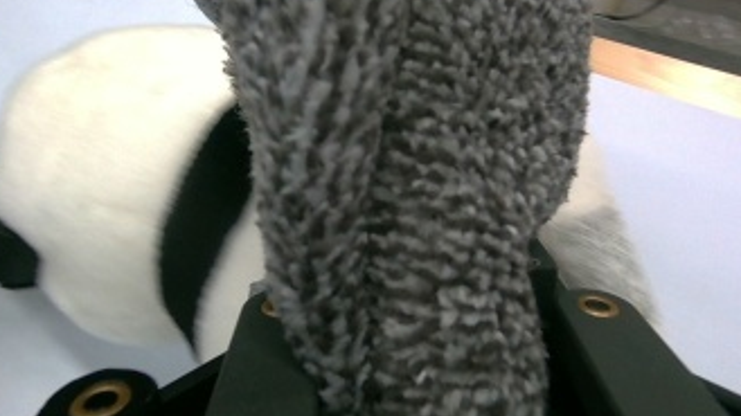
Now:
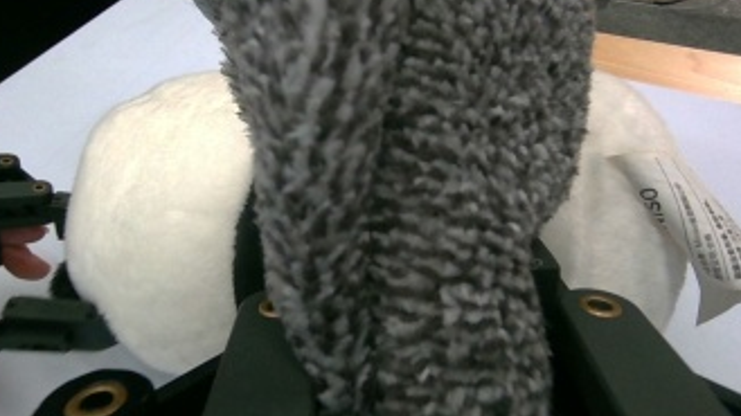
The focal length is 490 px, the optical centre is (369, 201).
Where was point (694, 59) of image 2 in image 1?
[647, 61]
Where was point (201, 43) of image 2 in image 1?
[174, 0]
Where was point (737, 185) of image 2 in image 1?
[679, 173]
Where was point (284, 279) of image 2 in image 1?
on the gripper
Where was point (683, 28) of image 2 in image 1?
[632, 43]
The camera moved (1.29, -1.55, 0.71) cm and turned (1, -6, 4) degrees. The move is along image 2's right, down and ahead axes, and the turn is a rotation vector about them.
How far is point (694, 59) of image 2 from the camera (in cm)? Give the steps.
Match in image 1: (647, 61)
Lens distortion: small
Without the rotation = (647, 61) rotated by (-1, 6, -4) degrees = (706, 39)
Shift in y = 39 - 59 = -20 px
Pixels from centre = 39 - 201 = -162 px
Depth = (focal length · move down - pixels from centre · move ahead) / shift = (490 · (-1.55) - (-162) · 0.71) / (-20) = (-759.5 - (-115.02)) / (-20) = -644.48 / (-20) = 32.2 cm
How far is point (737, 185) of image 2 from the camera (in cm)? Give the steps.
Match in image 1: (679, 173)
Lens distortion: small
Without the rotation = (679, 173) rotated by (-1, 6, -4) degrees = (753, 155)
Shift in y = 155 - 185 = -30 px
Pixels from centre = 155 - 201 = -46 px
Depth = (focal length · move down - pixels from centre · move ahead) / shift = (490 · (-1.55) - (-46) · 0.71) / (-30) = (-759.5 - (-32.66)) / (-30) = -726.84 / (-30) = 24.2 cm
